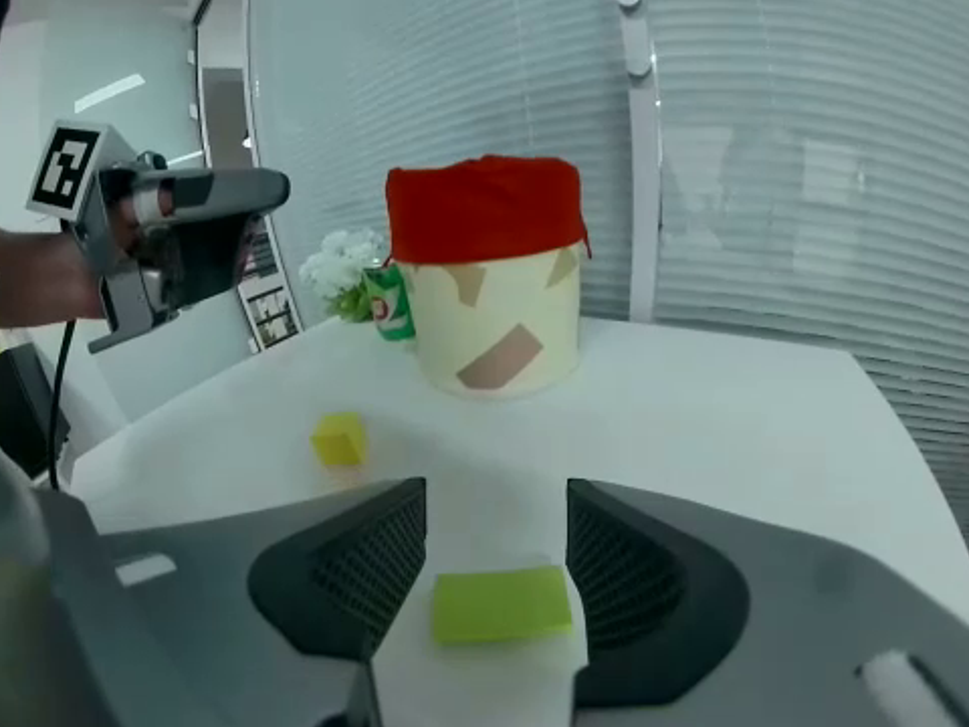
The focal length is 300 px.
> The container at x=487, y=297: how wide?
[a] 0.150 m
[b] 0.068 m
[a]
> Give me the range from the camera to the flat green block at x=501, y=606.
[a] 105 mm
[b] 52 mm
[a]
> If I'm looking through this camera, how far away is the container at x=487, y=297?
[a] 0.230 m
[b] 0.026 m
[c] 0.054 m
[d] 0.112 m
[a]
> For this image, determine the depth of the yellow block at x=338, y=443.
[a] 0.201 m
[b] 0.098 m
[a]
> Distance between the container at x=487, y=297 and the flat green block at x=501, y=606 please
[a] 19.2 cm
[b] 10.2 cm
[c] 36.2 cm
[a]
